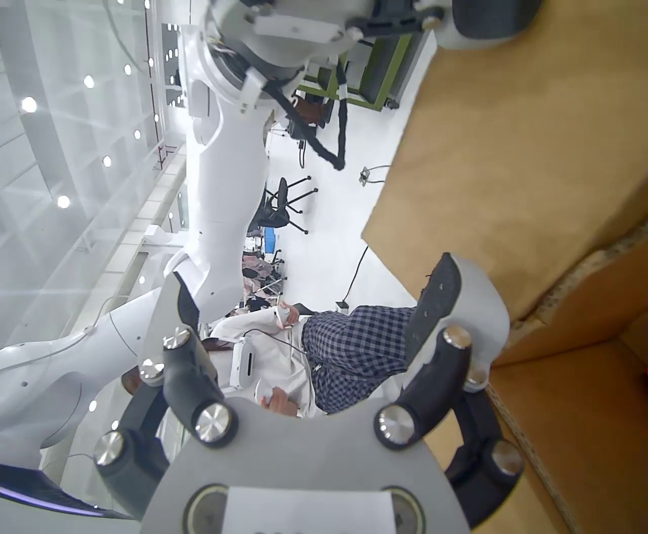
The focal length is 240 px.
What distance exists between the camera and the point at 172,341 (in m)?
0.079

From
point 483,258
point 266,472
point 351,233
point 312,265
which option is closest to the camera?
point 266,472

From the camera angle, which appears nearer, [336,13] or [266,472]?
[266,472]

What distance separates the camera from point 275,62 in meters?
0.138

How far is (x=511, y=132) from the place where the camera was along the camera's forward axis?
0.333 feet

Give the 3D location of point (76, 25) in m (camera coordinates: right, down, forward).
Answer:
(-3.436, -3.398, 3.058)

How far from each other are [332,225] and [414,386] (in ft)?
7.813

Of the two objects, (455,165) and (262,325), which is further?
(262,325)

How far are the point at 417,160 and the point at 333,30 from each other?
0.278 feet

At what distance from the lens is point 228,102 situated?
0.183 metres

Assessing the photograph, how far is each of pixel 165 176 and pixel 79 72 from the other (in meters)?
2.479

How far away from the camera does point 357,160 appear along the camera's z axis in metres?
1.995

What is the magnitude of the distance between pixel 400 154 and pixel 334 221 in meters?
2.235

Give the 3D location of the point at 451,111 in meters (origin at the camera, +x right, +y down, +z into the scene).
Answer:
(0.077, -0.080, 0.127)

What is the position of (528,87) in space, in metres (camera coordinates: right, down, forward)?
(0.093, -0.073, 0.093)

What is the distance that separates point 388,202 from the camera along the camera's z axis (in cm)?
18.1

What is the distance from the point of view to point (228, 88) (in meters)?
0.169

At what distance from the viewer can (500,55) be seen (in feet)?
0.331

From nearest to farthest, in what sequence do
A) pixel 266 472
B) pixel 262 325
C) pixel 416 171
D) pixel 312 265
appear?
1. pixel 266 472
2. pixel 416 171
3. pixel 262 325
4. pixel 312 265

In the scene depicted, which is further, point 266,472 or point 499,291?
point 499,291

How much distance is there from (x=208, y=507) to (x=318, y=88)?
5.579ft

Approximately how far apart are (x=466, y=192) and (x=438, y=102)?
5.6cm

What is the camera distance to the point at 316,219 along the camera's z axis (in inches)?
111.98
